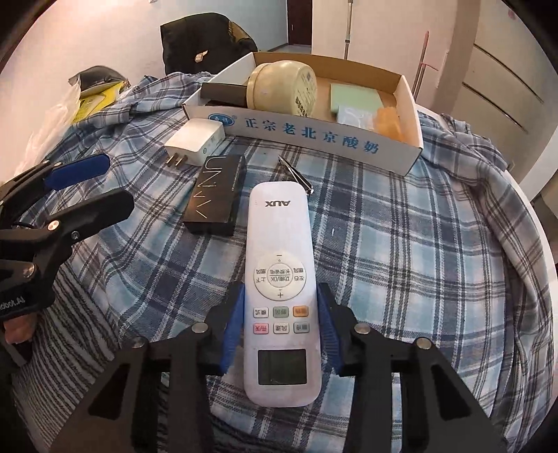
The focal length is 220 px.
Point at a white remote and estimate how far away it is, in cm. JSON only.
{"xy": [281, 328], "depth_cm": 10.2}
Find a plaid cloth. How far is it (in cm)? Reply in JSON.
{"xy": [436, 252], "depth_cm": 13.4}
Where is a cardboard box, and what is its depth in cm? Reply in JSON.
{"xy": [318, 132], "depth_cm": 16.8}
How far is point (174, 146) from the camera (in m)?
0.174
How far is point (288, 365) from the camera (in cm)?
9.3
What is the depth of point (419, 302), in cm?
11.7
